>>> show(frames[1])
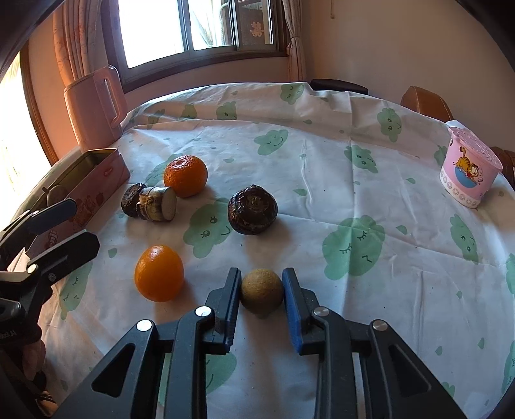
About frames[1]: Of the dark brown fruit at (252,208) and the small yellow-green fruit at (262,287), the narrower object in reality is the small yellow-green fruit.
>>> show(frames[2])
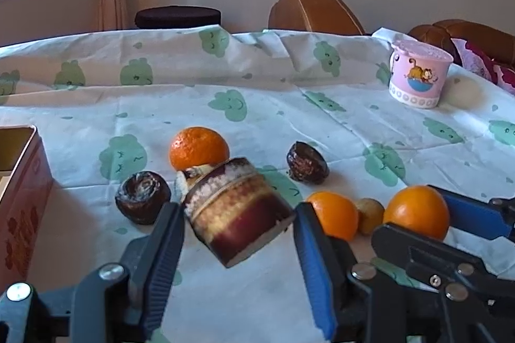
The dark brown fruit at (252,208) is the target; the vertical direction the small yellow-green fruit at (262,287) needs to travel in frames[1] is up.
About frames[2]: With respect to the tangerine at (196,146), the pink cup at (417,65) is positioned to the right in the frame.
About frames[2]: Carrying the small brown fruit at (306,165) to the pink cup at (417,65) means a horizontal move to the right in the frame.
